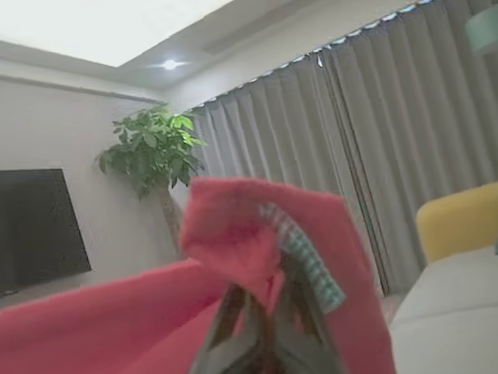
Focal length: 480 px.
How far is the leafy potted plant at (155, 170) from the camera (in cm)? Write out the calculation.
Actual size: about 63.9 cm
Edges: (136, 191), (191, 133)
Size in pixels = sqrt((191 - 136)^2 + (191 - 133)^2) = 80 px
Depth = focal length * actual size / size in pixels = 480 * 63.9 / 80 = 383.4 cm
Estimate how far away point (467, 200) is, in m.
2.715
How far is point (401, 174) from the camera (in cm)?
371.9
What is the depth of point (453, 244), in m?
2.769
